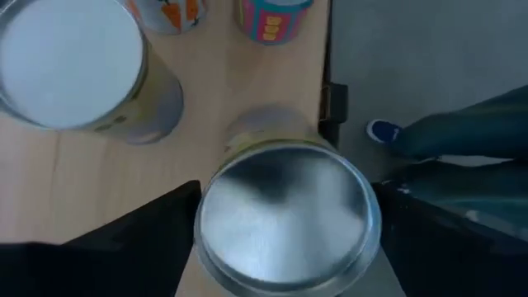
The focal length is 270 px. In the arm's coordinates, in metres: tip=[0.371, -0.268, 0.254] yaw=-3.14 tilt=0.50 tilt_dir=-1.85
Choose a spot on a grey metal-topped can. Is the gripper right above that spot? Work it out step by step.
Grey metal-topped can: at (287, 219)
Where the gripper would land: (290, 197)
Gap right in the image: about -0.004 m
Gap up in the image: about -0.007 m
Image right, in the arm's axes = (cos(yaw), sin(yaw)) = (cos(-3.14), sin(-3.14)) = (-1.000, -0.002)
Image up, in the arm's axes = (-sin(yaw), cos(yaw)) = (0.002, -1.000)
Move = gap right * image right + gap up * image up = -0.004 * (-1.000, -0.002) + (-0.007) * (0.002, -1.000) = (0.004, 0.007) m
Target = tip + move = (0.371, -0.268) + (0.004, 0.007) = (0.375, -0.261) m
Length of the move = sqrt(0.004^2 + 0.007^2) = 0.008 m
Lined up (within 0.02 m)? 0.008 < 0.02, so yes
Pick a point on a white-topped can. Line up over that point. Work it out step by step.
White-topped can: at (70, 61)
Where the gripper would land: (290, 197)
Gap right in the image: about -0.095 m
Gap up in the image: about 0.059 m
Image right, in the arm's axes = (cos(yaw), sin(yaw)) = (cos(-3.14), sin(-3.14)) = (-1.000, -0.002)
Image up, in the arm's axes = (-sin(yaw), cos(yaw)) = (0.002, -1.000)
Move = gap right * image right + gap up * image up = -0.095 * (-1.000, -0.002) + 0.059 * (0.002, -1.000) = (0.095, -0.059) m
Target = tip + move = (0.371, -0.268) + (0.095, -0.059) = (0.466, -0.327) m
Length of the move = sqrt(0.095^2 + (-0.059)^2) = 0.112 m
Lined up before the move (within 0.02 m)? 0.112 >= 0.02, so no
